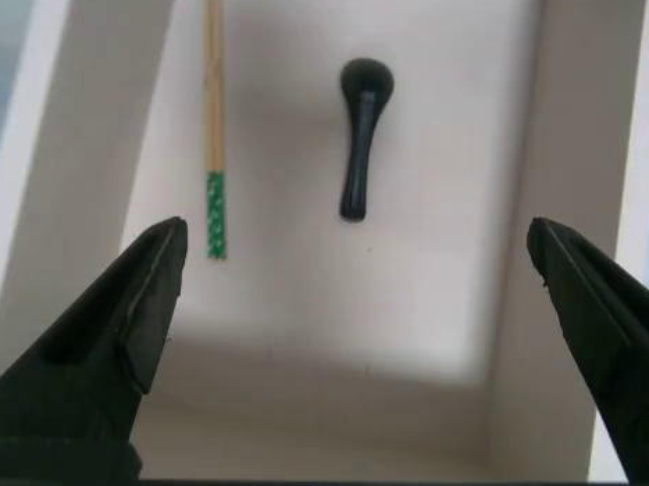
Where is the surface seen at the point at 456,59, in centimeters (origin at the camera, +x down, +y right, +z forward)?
(-13.4, 9.6, 32.9)

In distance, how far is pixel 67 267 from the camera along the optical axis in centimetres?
31.0

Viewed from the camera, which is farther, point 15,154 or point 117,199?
point 117,199

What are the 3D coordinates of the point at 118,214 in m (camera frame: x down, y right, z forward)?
(-0.023, -0.167, 0.369)

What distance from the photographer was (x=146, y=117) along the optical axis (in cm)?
38.4

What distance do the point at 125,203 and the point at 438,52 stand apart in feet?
0.893

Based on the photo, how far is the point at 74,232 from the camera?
31.3cm

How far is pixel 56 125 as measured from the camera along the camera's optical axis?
0.907ft

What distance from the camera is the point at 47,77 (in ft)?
0.865

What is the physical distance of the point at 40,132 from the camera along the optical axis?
0.870 ft

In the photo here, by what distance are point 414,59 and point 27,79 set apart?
0.247m

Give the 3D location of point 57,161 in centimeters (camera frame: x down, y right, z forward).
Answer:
(-5.1, -16.7, 28.4)

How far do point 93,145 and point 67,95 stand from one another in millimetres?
44

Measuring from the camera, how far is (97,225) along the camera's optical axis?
1.122ft

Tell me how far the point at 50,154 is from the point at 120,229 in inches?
4.22

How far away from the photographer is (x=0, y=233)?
25.5 cm

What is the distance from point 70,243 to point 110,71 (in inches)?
4.93

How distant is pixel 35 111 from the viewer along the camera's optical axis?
26.2cm
